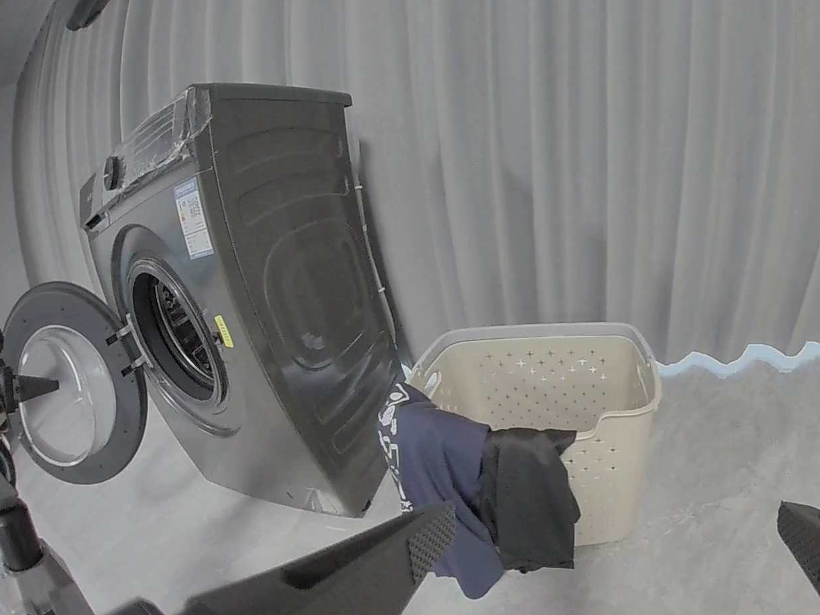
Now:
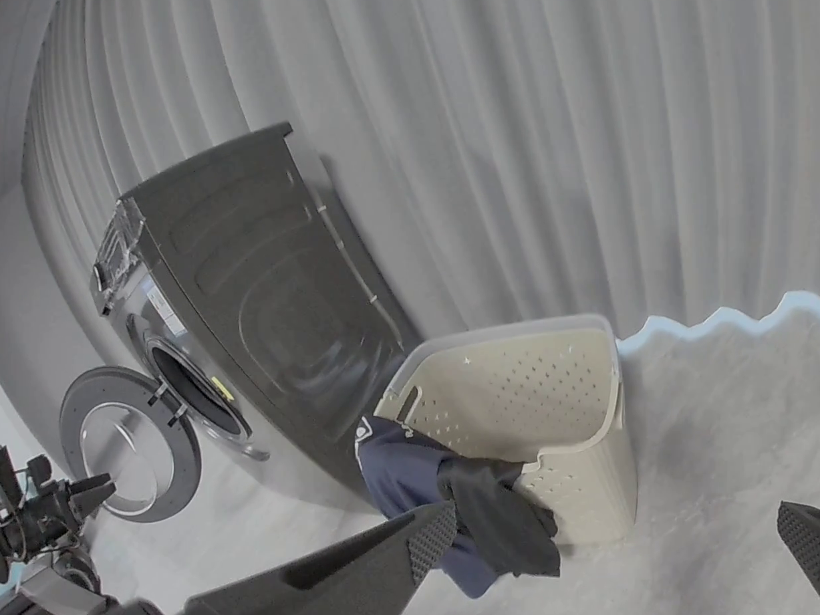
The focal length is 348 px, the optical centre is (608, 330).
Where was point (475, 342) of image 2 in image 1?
[503, 337]
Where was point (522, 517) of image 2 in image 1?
[563, 491]
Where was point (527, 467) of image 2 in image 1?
[581, 435]
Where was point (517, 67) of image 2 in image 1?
[567, 111]
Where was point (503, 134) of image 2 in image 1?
[543, 164]
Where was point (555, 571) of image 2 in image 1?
[571, 563]
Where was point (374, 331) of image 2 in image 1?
[371, 328]
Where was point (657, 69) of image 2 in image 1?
[680, 140]
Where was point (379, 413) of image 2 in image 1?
[411, 385]
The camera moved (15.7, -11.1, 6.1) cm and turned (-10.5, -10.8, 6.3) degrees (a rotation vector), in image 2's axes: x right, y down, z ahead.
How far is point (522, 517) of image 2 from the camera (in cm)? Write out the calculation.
Match in image 1: (563, 491)
Lens distortion: too large to triangulate
Estimated depth ≈ 41.4 cm
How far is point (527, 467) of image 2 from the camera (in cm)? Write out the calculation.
Match in image 1: (581, 435)
Lens distortion: small
Corrected for the turn = (581, 435) rotated by (10.5, 10.8, -6.3) degrees = (655, 367)
Disparity in x = 655 - 527 = 128 px
Pixels from centre = 655 - 608 = 47 px
Depth = (focal length × move right - pixels from centre × move ahead) / disparity = (348 × 15.7 - 47 × 6.1) / 128 = (5463.6 - 286.7) / 128 = 5176.9 / 128 = 40.4 cm
